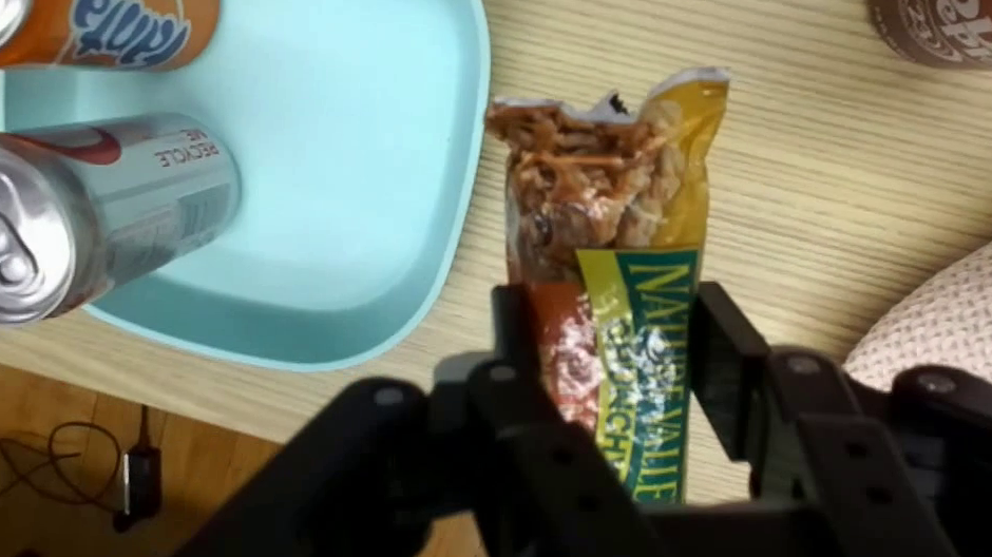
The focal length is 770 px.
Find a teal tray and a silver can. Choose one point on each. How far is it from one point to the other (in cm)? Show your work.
Teal tray: pixel (335, 143), depth ≈ 31.3 cm
Silver can: pixel (145, 196), depth ≈ 24.6 cm
Offset in the image plane ≈ 5.6 cm
Depth offset = 31.3 - 24.6 = 6.7 cm
Total distance = sqrt(offset in the image plane^2 + depth offset^2) = sqrt(5.6^2 + 6.7^2) = 8.7 cm
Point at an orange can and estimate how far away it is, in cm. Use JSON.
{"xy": [134, 6], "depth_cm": 24.3}
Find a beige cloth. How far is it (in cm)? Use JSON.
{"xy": [978, 312], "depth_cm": 26.2}
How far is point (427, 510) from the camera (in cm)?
12.2
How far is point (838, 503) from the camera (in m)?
0.090
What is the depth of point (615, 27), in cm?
28.9
